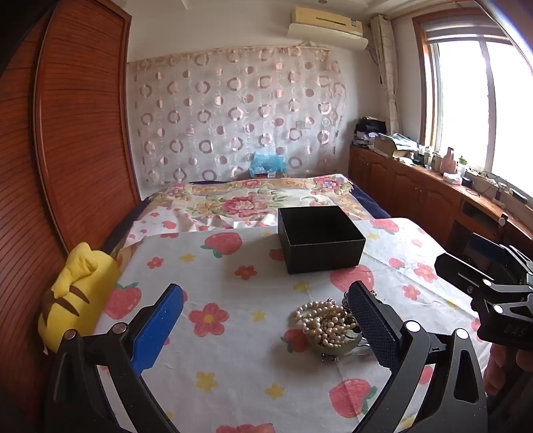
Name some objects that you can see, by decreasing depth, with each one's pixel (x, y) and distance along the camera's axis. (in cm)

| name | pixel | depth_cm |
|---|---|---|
| blue plastic bag | [260, 164] | 209.5 |
| wooden cabinet | [358, 166] | 204.8 |
| floral curtain | [204, 115] | 178.1 |
| wooden cabinet | [379, 177] | 170.7 |
| wooden cabinet | [405, 202] | 140.4 |
| cardboard box | [396, 146] | 139.5 |
| wooden cabinet | [440, 204] | 102.8 |
| black box | [312, 239] | 39.8 |
| pearl necklace | [329, 323] | 20.6 |
| green bowl | [351, 343] | 18.7 |

